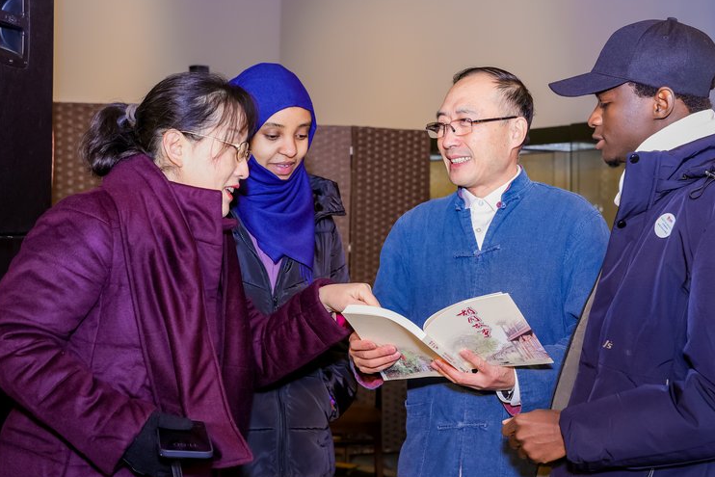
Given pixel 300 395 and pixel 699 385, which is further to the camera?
pixel 300 395

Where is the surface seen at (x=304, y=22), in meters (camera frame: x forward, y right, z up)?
(8.04, -0.50, 2.01)

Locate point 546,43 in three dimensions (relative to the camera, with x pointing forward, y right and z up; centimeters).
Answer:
(579, 128, 132)

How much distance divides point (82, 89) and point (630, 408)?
19.9 feet

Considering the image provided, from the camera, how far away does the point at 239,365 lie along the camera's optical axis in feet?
6.37

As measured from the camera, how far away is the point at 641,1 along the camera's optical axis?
5.18 m

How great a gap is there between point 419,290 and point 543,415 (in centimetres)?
61

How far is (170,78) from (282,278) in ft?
2.34

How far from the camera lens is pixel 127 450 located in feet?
5.11

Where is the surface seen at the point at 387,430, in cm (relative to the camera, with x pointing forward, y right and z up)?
(582, 21, -131)

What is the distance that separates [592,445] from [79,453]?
36.8 inches

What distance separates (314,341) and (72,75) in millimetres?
5234

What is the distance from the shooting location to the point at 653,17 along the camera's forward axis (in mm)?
5062

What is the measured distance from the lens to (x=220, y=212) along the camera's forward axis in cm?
179

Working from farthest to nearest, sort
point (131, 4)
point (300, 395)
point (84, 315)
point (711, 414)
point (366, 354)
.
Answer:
point (131, 4) → point (300, 395) → point (366, 354) → point (84, 315) → point (711, 414)

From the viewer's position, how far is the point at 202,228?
5.81 feet

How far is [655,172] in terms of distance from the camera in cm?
153

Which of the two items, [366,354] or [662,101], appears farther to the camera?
[366,354]

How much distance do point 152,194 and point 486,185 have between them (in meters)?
0.84

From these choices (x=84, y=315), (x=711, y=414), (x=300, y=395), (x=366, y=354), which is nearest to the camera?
(x=711, y=414)

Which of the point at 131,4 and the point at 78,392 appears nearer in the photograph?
the point at 78,392

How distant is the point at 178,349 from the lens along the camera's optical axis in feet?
5.37

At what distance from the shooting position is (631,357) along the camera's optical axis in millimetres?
1479
